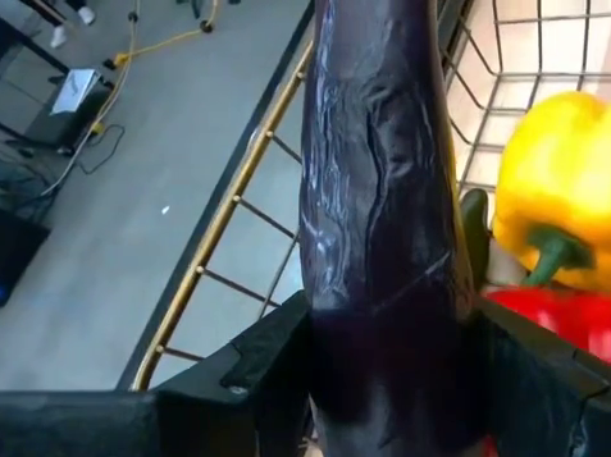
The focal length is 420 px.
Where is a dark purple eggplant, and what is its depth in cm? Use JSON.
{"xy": [383, 248], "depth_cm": 7.7}
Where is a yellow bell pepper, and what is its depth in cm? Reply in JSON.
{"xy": [597, 186], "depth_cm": 15.8}
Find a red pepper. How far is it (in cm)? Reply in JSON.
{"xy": [597, 321], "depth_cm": 13.5}
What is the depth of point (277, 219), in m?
1.372
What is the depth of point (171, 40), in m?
2.309
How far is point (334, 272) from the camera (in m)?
0.080
